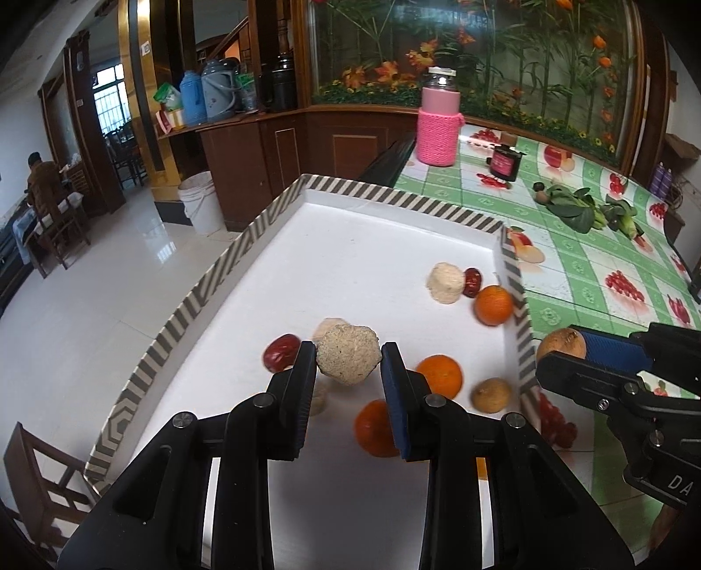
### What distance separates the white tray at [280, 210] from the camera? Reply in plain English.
The camera's distance to the white tray at [280, 210] comes out to 9.7 inches.

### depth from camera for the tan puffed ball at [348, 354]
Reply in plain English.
From the viewpoint of this photo, the tan puffed ball at [348, 354] is 4.5 inches away.

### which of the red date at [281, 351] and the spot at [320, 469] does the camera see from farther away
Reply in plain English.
Of the red date at [281, 351] and the spot at [320, 469], the one sitting further away is the red date at [281, 351].

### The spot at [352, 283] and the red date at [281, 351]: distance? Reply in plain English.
The segment joining the spot at [352, 283] and the red date at [281, 351] has a length of 3.5 inches.

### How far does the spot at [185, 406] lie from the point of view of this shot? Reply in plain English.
The distance from the camera to the spot at [185, 406] is 5.4 inches.

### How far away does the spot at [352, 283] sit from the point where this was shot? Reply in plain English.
The depth at the spot at [352, 283] is 8.6 inches.

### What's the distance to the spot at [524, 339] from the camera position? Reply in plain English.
The spot at [524, 339] has a depth from the camera of 6.1 inches.

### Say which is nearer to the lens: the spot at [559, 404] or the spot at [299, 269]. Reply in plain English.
In the depth comparison of the spot at [559, 404] and the spot at [299, 269], the closer one is the spot at [559, 404].

